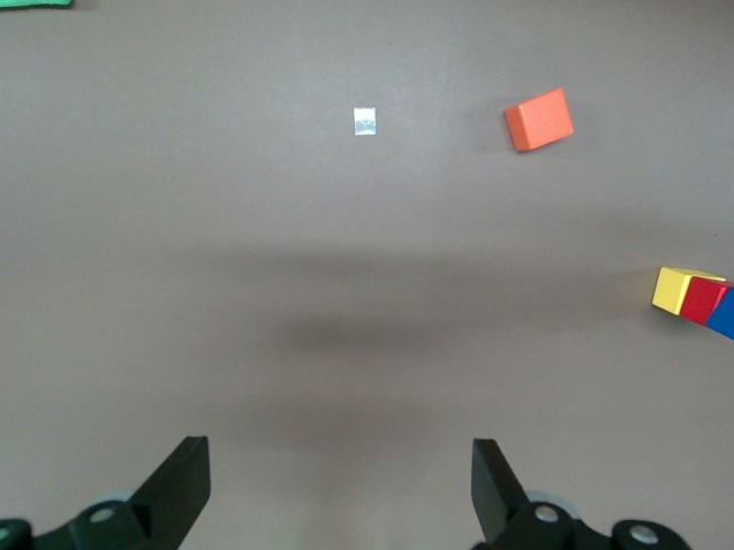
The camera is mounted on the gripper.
> Distance from camera to the spot at (252, 459): does it exceed 30 centimetres?
(A) No
(B) Yes
(B) Yes
> I'd like the distance from the camera to the spot at (398, 76).
(A) 28.3 centimetres
(B) 88.9 centimetres
(C) 50.2 centimetres
(D) 16.0 centimetres
(C) 50.2 centimetres
> The spot at (148, 400) is less than 80 centimetres from camera, true?
(A) Yes
(B) No
(A) Yes
> Estimate how far from the lens the spot at (172, 116) is.
(A) 51.2 centimetres
(B) 33.5 centimetres
(A) 51.2 centimetres
> If you stretched a string from the spot at (52, 410) straight to the spot at (627, 236), how long would it be?
(A) 78.4 centimetres
(B) 7.6 centimetres
(C) 16.6 centimetres
(D) 36.1 centimetres
(A) 78.4 centimetres
> I need the actual distance from the spot at (172, 116) to the spot at (252, 459), not the on-screen one.
(A) 91.2 centimetres
(B) 363.0 centimetres
(C) 182.0 centimetres
(D) 45.7 centimetres
(D) 45.7 centimetres
